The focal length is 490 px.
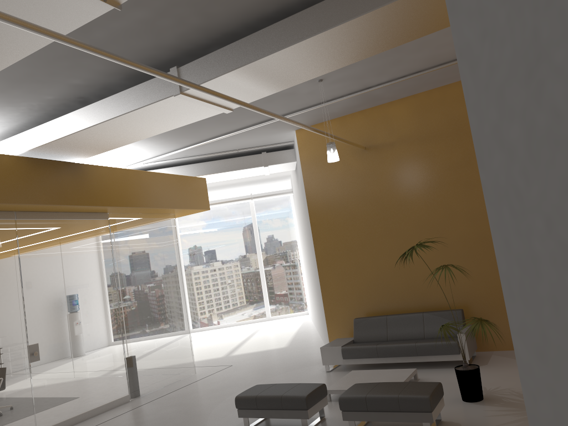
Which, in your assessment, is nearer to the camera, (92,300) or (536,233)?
(536,233)

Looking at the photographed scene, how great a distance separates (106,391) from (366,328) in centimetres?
448

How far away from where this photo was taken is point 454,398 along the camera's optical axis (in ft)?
19.6

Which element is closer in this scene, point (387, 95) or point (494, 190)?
point (494, 190)

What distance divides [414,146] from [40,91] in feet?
19.4

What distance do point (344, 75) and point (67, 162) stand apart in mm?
4431

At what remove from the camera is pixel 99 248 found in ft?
27.8

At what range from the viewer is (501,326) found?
794 centimetres

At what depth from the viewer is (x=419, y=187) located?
8606 millimetres

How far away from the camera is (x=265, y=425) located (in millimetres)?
6055

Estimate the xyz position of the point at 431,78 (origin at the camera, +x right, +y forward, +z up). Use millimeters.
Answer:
(2382, 7957, 2176)

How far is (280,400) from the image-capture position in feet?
18.7

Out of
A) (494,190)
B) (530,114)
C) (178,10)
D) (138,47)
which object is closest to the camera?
(530,114)

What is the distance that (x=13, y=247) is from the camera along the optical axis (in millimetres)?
7162

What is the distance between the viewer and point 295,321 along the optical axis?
15.9m

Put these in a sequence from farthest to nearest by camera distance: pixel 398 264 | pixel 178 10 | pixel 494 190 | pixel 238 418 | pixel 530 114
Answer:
pixel 398 264 → pixel 238 418 → pixel 178 10 → pixel 494 190 → pixel 530 114

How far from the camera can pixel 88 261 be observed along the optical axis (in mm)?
8228

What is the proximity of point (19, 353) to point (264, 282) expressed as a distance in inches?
433

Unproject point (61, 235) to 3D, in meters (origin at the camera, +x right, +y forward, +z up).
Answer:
(-3.56, 7.87, -0.36)

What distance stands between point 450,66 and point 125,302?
22.0ft

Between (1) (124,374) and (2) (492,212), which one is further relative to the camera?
(1) (124,374)

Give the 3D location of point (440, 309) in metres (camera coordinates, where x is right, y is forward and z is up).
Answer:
(2.68, 8.41, -1.65)

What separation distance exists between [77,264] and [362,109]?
5656 millimetres
